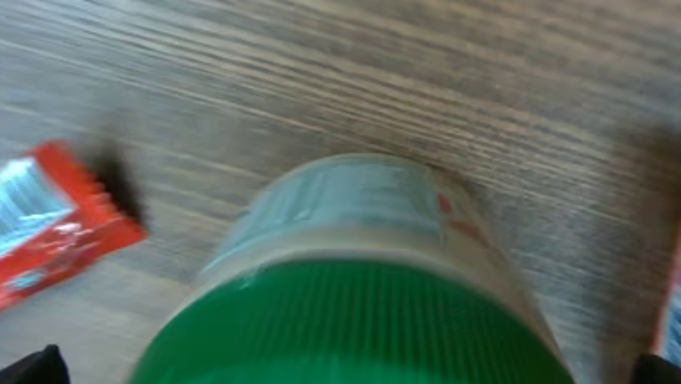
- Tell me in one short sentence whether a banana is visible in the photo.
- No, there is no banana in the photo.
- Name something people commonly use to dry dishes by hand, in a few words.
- A tea towel
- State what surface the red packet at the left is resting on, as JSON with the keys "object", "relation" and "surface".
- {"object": "red packet", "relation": "on", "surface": "wood-grain surface"}
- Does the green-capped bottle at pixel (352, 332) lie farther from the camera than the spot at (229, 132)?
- No.
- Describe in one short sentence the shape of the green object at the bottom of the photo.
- It is round with fine ridges around its side.
